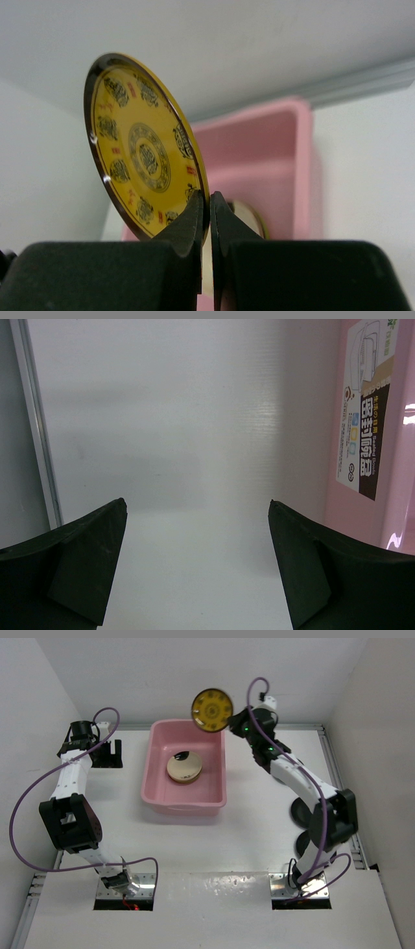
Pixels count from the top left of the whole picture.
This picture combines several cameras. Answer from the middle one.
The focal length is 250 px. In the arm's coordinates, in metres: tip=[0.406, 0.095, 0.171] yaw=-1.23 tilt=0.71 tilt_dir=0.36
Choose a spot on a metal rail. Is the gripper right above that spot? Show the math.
Metal rail: pixel (39, 442)
Going straight down, the gripper lands at: (205, 469)
Offset right in the image ≈ -0.201 m
Offset up in the image ≈ 0.035 m
Image right, in the arm's axes = (cos(yaw), sin(yaw)) = (cos(-1.23), sin(-1.23)) = (0.334, -0.942)
Image up, in the arm's axes = (-sin(yaw), cos(yaw)) = (0.942, 0.334)
Move = offset right · image right + offset up · image up = -0.201 · (0.334, -0.942) + 0.035 · (0.942, 0.334) = (-0.034, 0.201) m
New position = tip + move = (0.406, 0.095) + (-0.034, 0.201) = (0.372, 0.296) m
Length of the move = √((-0.034)² + 0.201²) = 0.204 m
Lined up (within 0.02 m)? 0.204 ≥ 0.02, so no
